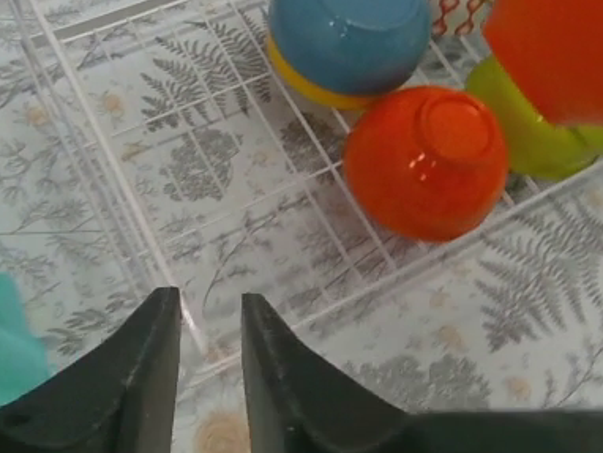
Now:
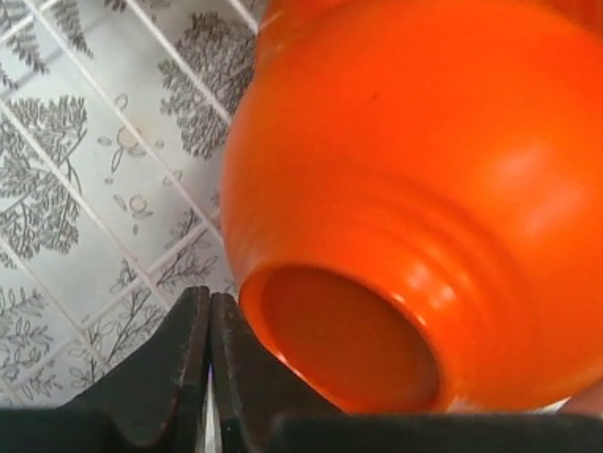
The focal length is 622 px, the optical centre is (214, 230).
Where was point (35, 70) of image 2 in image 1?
[222, 117]
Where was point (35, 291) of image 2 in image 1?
[200, 214]
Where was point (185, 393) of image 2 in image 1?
on the gripper
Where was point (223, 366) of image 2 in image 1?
on the gripper
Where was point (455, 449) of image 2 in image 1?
on the gripper
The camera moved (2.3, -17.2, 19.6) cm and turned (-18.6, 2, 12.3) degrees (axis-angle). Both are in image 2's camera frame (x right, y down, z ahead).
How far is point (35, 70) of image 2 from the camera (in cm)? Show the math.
Match in image 1: (222, 117)
Lens distortion: small
Without the rotation = (222, 117) rotated by (18.6, -2, -12.3) degrees = (149, -108)
Disparity in y = -108 - 70 = -178 px
Pixels from centre = -108 - 230 = -338 px
Depth = (focal length * move down - pixels from centre * move ahead) / disparity = (622 * (-17.2) - (-338) * 19.6) / (-178) = (-10698.4 - (-6624.8)) / (-178) = -4073.6 / (-178) = 22.9 cm
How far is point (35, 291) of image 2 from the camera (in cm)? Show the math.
Match in image 1: (200, 214)
Lens distortion: small
Without the rotation = (200, 214) rotated by (18.6, -2, -12.3) degrees = (151, 10)
Disparity in y = 10 - 291 = -281 px
Pixels from centre = 10 - 230 = -220 px
Depth = (focal length * move down - pixels from centre * move ahead) / disparity = (622 * (-17.2) - (-220) * 19.6) / (-281) = (-10698.4 - (-4312)) / (-281) = -6386.4 / (-281) = 22.7 cm
